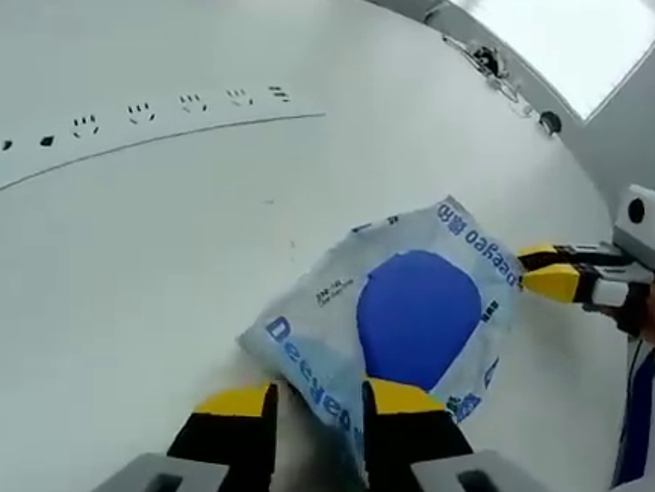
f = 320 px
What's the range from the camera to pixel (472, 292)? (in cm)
Around 21 cm.
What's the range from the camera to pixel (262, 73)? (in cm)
Around 28 cm.
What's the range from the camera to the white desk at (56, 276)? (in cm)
Around 11 cm.
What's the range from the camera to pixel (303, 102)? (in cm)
Around 27 cm.
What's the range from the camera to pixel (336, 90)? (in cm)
Around 32 cm.
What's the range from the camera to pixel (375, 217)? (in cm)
Around 23 cm.
